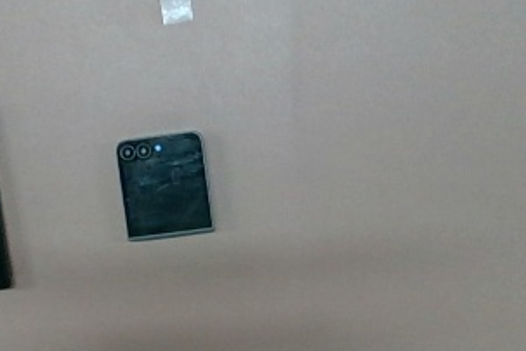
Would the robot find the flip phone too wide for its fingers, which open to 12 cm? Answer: No.
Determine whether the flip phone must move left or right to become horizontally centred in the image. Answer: Right.
